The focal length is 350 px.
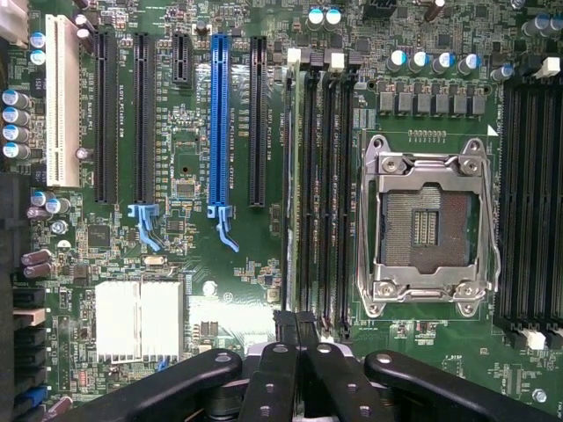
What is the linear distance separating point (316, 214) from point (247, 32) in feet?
0.35

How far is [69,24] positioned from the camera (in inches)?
6.92

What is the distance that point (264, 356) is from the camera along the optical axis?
0.10m

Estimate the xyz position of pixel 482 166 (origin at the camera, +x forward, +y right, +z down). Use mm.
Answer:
(196, 115, -28)

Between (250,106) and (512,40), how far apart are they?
155mm

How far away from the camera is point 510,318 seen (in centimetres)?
19.8

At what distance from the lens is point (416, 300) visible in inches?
7.71

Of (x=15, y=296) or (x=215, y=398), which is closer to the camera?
(x=215, y=398)

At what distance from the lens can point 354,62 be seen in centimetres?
17.4

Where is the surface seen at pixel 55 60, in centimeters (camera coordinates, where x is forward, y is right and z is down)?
(17.4, -11.5, -7.9)

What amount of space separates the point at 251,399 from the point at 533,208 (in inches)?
7.93

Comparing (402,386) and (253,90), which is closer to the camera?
(402,386)

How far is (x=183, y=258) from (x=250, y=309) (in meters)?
0.05

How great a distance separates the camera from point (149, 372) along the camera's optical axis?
196 mm

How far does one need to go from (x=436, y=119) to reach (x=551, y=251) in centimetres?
10.2

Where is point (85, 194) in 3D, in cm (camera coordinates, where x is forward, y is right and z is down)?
(19.1, -10.8, -1.1)

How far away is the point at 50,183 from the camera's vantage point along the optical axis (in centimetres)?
17.5

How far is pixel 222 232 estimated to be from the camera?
181mm

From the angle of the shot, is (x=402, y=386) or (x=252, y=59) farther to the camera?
(x=252, y=59)

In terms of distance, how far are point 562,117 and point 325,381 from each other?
0.689ft

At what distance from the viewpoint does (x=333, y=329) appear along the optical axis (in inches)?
7.67
